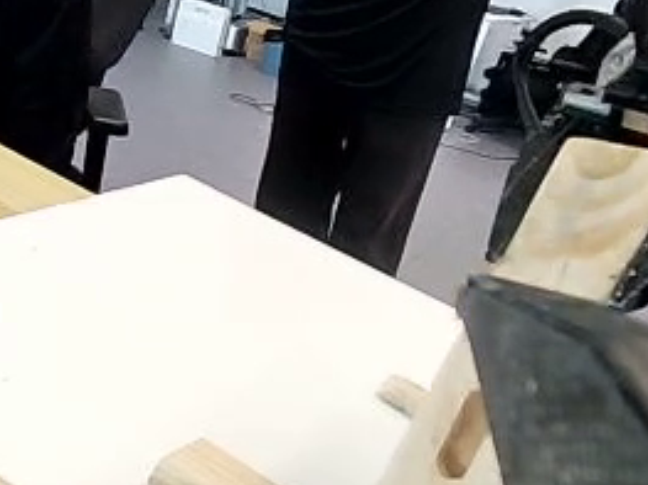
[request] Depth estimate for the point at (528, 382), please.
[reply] The camera is 8.4 cm from the point at (528, 382).
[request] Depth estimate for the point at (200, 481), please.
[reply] The camera is 37.8 cm from the point at (200, 481).
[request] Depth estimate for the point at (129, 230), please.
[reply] The camera is 63.4 cm from the point at (129, 230).
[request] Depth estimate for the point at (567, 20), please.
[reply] The camera is 35.1 cm from the point at (567, 20).
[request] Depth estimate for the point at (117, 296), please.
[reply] The camera is 53.4 cm from the point at (117, 296).
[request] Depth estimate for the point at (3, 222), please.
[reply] The camera is 56.7 cm from the point at (3, 222).
